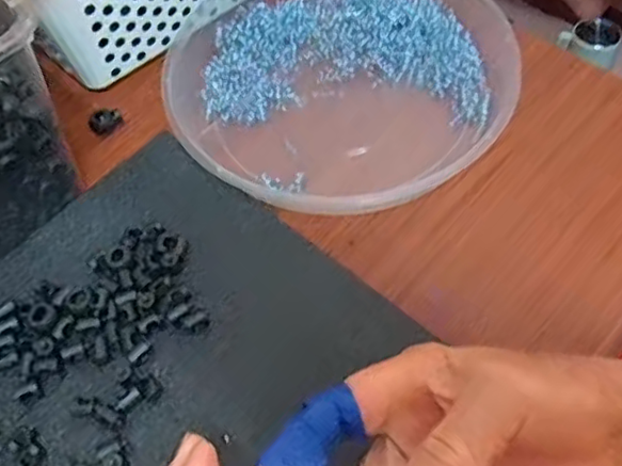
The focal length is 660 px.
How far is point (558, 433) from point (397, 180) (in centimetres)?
22.0

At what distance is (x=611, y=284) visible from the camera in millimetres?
391

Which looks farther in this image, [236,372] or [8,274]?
[8,274]

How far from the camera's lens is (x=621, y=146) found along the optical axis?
425mm

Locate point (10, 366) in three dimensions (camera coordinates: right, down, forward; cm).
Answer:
(-16.3, 7.2, 36.5)

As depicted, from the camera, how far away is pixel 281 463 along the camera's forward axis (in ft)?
0.78

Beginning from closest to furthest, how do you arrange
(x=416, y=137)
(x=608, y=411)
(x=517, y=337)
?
(x=608, y=411)
(x=517, y=337)
(x=416, y=137)

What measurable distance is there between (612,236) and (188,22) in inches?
13.21

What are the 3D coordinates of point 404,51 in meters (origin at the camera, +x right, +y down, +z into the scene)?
(0.068, -0.131, 0.472)

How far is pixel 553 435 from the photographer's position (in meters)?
0.23

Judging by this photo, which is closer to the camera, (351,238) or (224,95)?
(351,238)

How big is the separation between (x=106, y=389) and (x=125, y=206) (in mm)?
120

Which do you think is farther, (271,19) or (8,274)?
(271,19)

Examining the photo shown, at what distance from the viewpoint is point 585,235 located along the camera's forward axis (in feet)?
1.34

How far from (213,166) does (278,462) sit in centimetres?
21.2

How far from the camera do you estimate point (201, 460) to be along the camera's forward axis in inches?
8.90

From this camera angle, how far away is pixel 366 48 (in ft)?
1.57

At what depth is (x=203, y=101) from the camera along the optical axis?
0.47 m

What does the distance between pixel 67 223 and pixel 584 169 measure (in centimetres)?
33.3

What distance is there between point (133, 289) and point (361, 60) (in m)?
0.23

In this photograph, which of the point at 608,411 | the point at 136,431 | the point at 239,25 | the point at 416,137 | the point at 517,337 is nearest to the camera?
the point at 608,411

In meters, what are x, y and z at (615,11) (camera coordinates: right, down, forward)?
(0.553, -0.403, 1.170)

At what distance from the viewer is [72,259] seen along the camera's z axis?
1.312 feet
